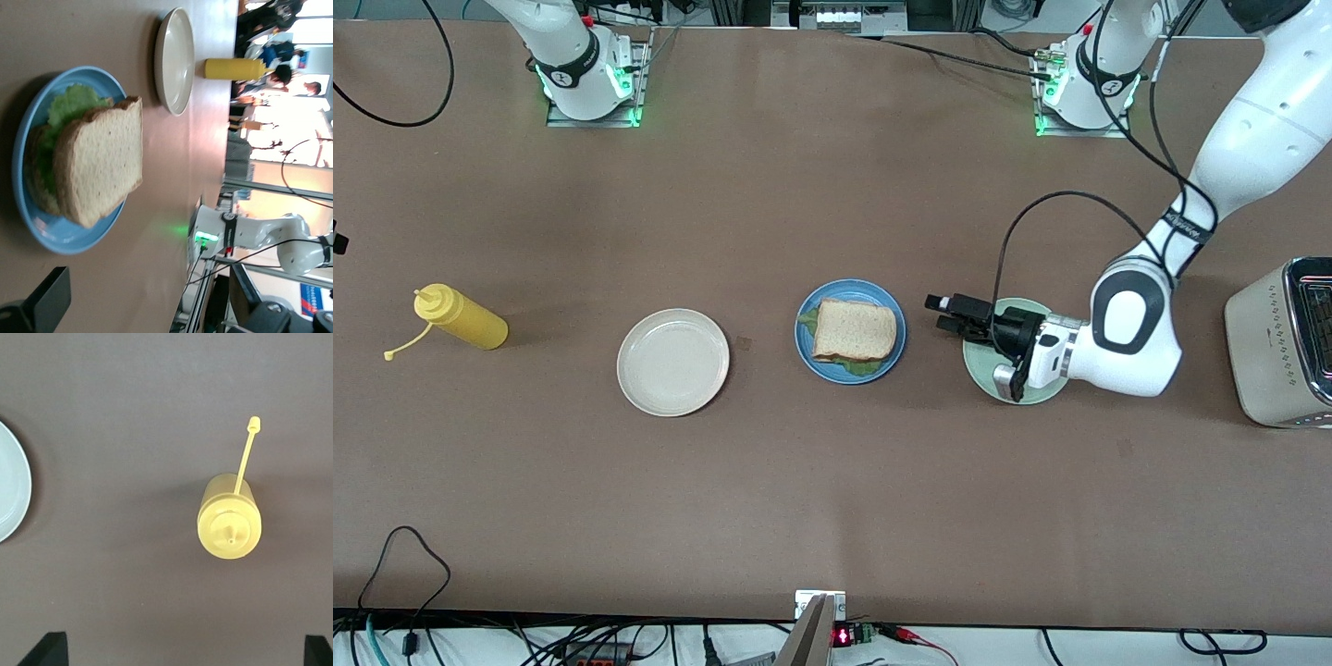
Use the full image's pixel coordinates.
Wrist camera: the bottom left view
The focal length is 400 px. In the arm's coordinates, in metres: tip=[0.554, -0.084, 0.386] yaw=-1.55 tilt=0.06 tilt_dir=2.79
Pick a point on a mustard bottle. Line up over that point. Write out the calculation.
Mustard bottle: pixel (229, 522)
Spot straight below the gripper: (207, 520)
Offset right in the image ~ 0.020 m
Offset up in the image ~ -0.002 m
Image right, in the arm's axes = (cos(yaw), sin(yaw)) = (cos(-1.55), sin(-1.55)) = (0.021, -1.000)
Image up, in the arm's axes = (-sin(yaw), cos(yaw)) = (1.000, 0.021)
Move = offset right * image right + offset up * image up = 0.020 * (0.021, -1.000) + (-0.002) * (1.000, 0.021) = (-0.002, -0.020) m
Goal = tip + move = (0.554, -0.084) + (-0.002, -0.020) = (0.552, -0.104) m
Length of the move = sqrt((-0.002)**2 + (-0.020)**2) = 0.02010 m
Lined up already (within 0.02 m)? 0.02010 >= 0.02, so no
